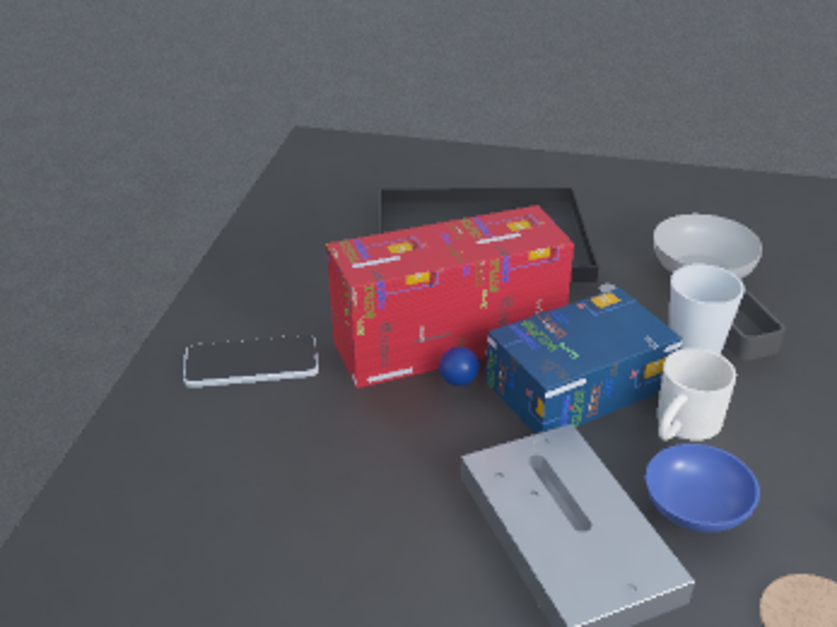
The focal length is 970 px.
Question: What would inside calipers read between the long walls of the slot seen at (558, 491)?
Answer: approx. 2 centimetres

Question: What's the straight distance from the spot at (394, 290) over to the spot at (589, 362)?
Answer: approx. 21 centimetres

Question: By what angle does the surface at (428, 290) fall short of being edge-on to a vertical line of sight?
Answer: approx. 0°

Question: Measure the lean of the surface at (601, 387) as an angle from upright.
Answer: approx. 0°

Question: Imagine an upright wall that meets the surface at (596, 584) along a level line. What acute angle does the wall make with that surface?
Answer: approx. 90°

